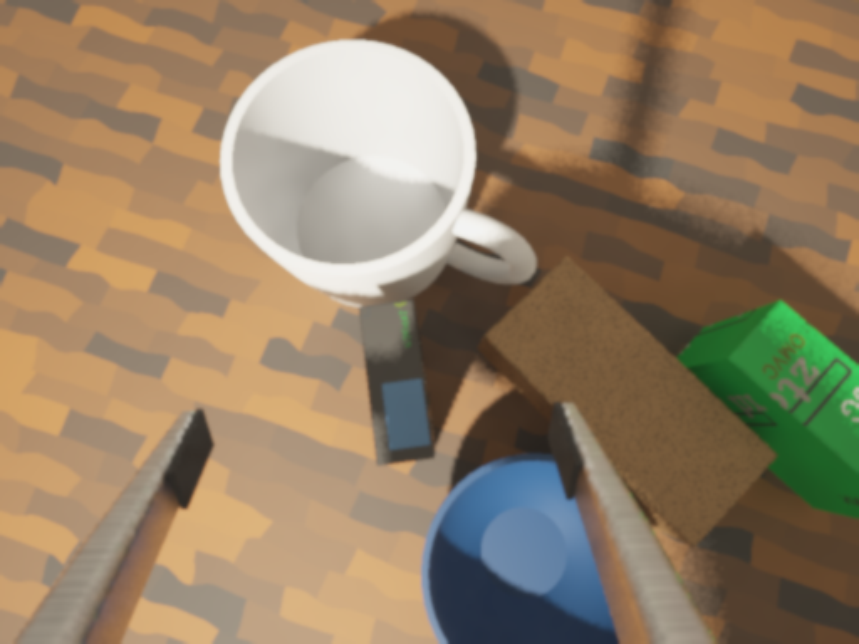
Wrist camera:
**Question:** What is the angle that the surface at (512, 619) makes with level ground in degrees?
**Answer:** about 40°

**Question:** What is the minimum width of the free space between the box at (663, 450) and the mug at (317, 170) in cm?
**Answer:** about 0.4 cm

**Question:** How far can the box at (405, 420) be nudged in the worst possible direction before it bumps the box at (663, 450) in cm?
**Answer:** about 2.5 cm

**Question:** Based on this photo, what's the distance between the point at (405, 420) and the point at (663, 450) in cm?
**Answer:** about 10.1 cm

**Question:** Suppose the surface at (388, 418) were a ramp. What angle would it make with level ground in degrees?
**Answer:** about 0°

